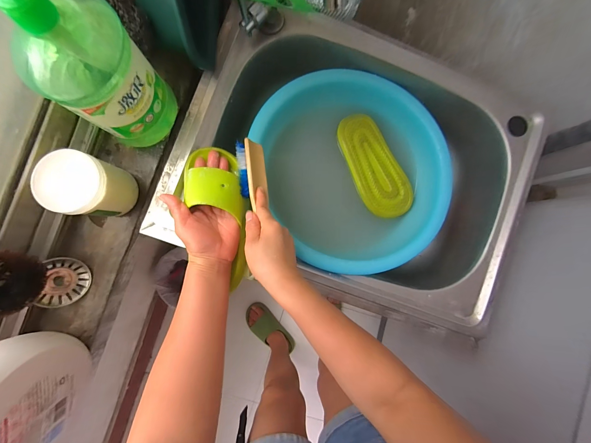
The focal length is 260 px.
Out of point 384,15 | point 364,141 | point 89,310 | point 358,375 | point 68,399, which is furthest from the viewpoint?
point 384,15

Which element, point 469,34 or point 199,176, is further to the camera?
point 469,34

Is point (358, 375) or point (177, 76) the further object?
point (177, 76)

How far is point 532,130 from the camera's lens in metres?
0.47

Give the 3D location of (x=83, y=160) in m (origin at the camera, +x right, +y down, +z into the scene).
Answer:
(-0.274, -0.079, 0.337)

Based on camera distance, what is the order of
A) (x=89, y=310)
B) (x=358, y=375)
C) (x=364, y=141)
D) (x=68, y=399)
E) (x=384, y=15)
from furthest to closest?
(x=384, y=15) → (x=364, y=141) → (x=89, y=310) → (x=68, y=399) → (x=358, y=375)

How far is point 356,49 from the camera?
18.40 inches

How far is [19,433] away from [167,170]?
1.188ft

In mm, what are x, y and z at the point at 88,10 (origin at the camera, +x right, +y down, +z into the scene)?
(-211, -215, 266)

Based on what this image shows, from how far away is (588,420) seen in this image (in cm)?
37.0

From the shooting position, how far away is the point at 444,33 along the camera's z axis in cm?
57.0

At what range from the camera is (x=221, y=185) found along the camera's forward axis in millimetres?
371

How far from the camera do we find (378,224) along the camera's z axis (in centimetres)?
55.3

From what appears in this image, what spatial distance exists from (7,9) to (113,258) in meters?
0.32

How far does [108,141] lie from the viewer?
16.84 inches

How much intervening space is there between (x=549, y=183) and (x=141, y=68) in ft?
4.28

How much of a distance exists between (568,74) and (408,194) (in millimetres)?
418

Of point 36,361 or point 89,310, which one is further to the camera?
point 89,310

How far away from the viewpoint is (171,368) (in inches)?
10.86

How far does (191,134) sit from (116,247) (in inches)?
8.74

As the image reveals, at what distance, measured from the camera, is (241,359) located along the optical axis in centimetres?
103.0

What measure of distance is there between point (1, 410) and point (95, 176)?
0.27m

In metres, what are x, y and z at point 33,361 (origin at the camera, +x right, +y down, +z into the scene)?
(-0.316, 0.169, 0.315)
